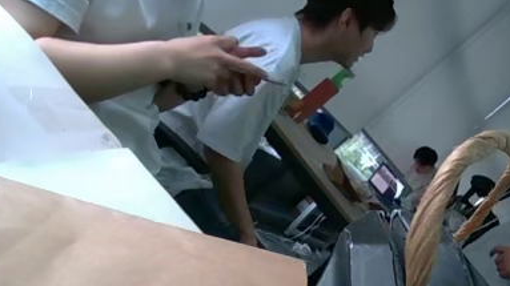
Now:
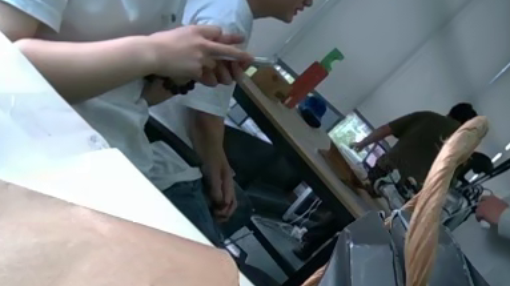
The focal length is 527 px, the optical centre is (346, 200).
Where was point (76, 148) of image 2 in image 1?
[88, 145]
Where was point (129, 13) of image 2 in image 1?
[147, 20]
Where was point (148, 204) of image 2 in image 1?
[159, 207]
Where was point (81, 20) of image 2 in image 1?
[101, 23]
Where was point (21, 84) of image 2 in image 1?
[40, 79]
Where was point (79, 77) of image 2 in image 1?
[95, 78]
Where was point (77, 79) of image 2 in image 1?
[94, 79]
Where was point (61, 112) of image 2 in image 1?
[77, 109]
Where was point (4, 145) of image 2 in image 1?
[20, 136]
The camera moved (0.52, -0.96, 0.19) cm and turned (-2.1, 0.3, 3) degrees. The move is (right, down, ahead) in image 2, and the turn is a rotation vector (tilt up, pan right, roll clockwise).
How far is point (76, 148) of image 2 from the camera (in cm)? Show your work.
Match in image 1: (88, 145)
Lens distortion: small
Corrected for the turn = (88, 145) rotated by (2.1, -0.3, -3) degrees = (80, 139)
Shift in y = 139 - 148 = -9 px, too small to triangulate
Depth ≈ 52.5 cm
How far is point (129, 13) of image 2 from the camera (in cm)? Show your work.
Match in image 1: (147, 20)
Lens distortion: small
Corrected for the turn = (147, 20) rotated by (2.1, -0.3, -3) degrees = (131, 9)
Shift in y = 9 - 13 = -4 px, too small to triangulate
Depth ≈ 84.3 cm
